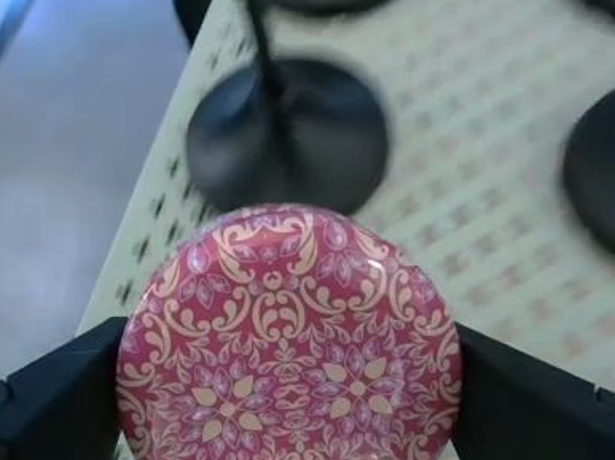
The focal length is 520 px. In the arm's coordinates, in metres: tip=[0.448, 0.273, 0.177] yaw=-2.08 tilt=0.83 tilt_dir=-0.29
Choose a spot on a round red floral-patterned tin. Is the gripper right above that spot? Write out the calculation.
Round red floral-patterned tin: at (289, 370)
Where the gripper would land: (280, 341)
Offset right in the image ≈ 0.004 m
Offset up in the image ≈ -0.011 m
Image right, in the arm's axes = (cos(yaw), sin(yaw)) = (cos(-2.08), sin(-2.08)) = (-0.487, -0.873)
Image up, in the arm's axes = (-sin(yaw), cos(yaw)) = (0.873, -0.487)
Move = offset right × image right + offset up × image up = 0.004 × (-0.487, -0.873) + (-0.011) × (0.873, -0.487) = (-0.012, 0.002) m
Goal = tip + move = (0.448, 0.273) + (-0.012, 0.002) = (0.436, 0.275) m
Length of the move = √((-0.012)² + 0.002²) = 0.012 m
Lined up (within 0.02 m)? 0.012 < 0.02, so yes
